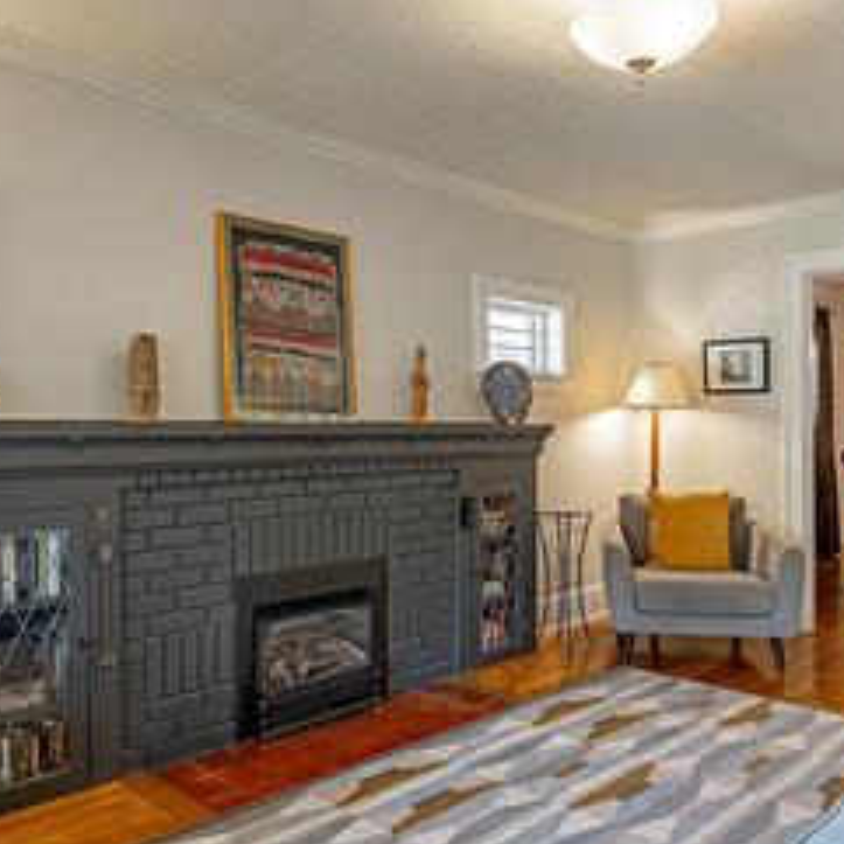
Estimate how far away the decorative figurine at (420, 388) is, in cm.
409.8
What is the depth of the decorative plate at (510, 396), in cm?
444.9
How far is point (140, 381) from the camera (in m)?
3.059
